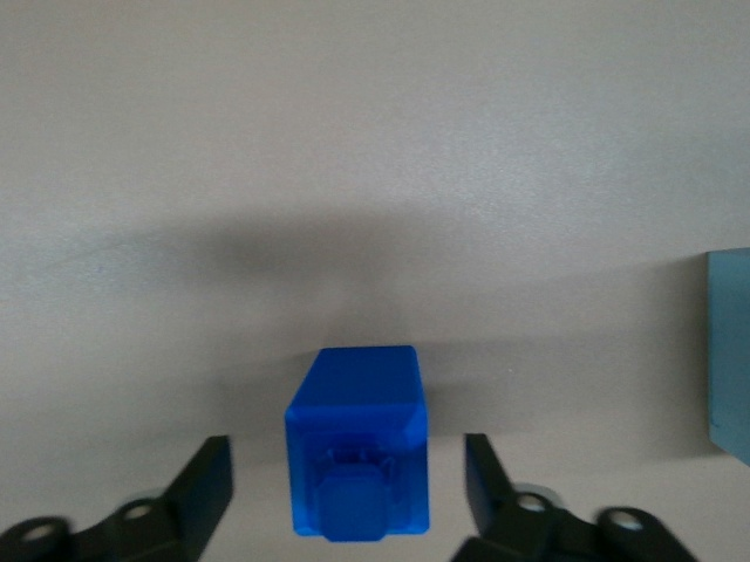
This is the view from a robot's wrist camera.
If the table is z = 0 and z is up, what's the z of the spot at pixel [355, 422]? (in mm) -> 71 mm
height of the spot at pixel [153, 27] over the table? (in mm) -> 0 mm
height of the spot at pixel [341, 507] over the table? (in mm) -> 84 mm
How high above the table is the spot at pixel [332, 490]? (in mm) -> 84 mm
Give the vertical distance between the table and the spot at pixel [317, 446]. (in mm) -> 72 mm
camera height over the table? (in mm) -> 207 mm
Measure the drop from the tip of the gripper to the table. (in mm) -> 58 mm
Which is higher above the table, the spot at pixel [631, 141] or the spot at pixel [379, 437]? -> the spot at pixel [379, 437]
